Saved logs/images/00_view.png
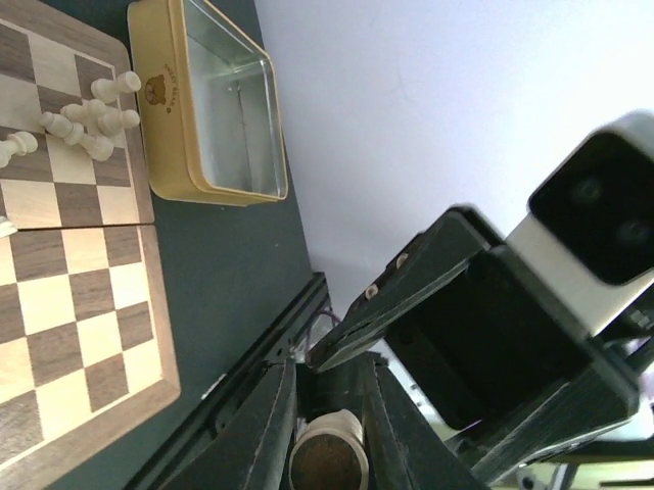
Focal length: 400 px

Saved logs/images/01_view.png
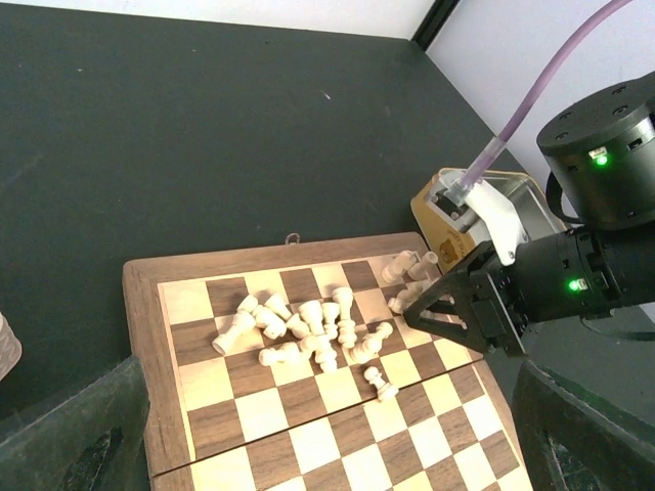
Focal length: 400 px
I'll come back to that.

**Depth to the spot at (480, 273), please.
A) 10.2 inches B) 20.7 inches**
A

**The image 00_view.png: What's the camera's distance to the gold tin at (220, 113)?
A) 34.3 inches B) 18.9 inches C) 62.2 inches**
B

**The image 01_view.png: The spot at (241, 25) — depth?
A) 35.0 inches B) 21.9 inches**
B

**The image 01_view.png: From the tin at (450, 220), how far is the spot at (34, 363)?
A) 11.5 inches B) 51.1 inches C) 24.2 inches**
A

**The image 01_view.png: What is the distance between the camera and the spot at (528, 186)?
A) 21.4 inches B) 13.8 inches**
A

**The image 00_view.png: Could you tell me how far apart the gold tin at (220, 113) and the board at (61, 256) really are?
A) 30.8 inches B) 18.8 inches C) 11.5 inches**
C

